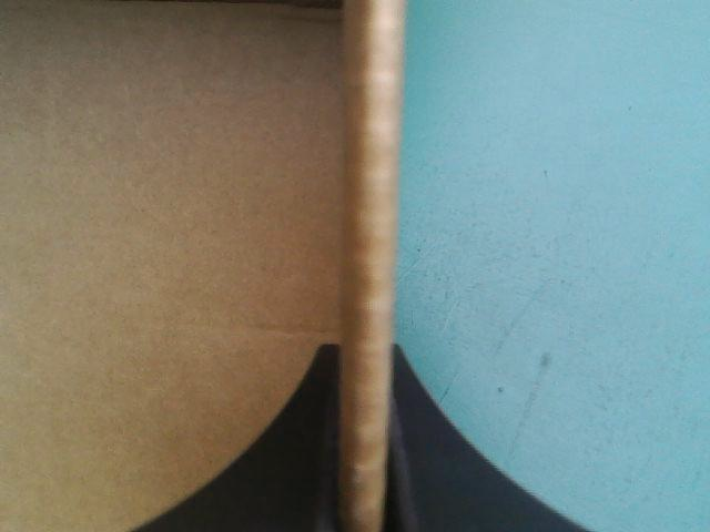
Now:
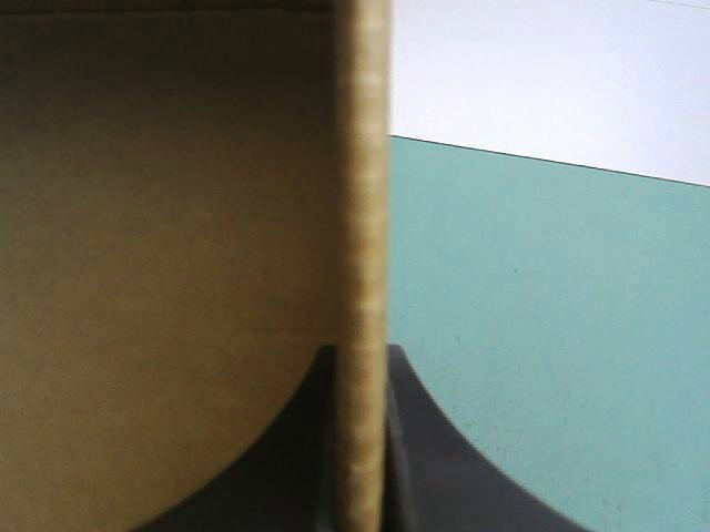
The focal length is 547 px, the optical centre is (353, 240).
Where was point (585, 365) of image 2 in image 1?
[666, 209]
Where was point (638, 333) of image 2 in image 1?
out of view
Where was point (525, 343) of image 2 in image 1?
[602, 179]
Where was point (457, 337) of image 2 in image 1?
[526, 167]
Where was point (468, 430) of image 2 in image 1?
[517, 256]
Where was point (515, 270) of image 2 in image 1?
[611, 102]
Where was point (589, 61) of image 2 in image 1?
out of view
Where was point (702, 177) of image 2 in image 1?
out of view
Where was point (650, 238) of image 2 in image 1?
out of view
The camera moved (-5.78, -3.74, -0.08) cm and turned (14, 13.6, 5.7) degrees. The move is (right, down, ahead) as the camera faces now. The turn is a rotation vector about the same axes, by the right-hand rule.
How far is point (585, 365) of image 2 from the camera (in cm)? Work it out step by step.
Same point in image 1: (666, 209)
Lens distortion: small
Corrected for the turn = (666, 209) rotated by (-14, -13.6, -5.7) degrees = (516, 318)
Disparity in x = 516 − 585 = -69 px
Pixels from centre = 516 − 353 = 163 px
Depth = (focal length × move right − pixels from centre × move ahead) / disparity = (547 × (-5.78) − 163 × (-0.08)) / (-69) = (-3161.66 − (-13.04)) / (-69) = -3148.62 / (-69) = 45.6 cm
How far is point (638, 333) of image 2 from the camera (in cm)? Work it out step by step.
Same point in image 1: out of view, so can't triangulate
Estimated depth ≈ 46.8 cm
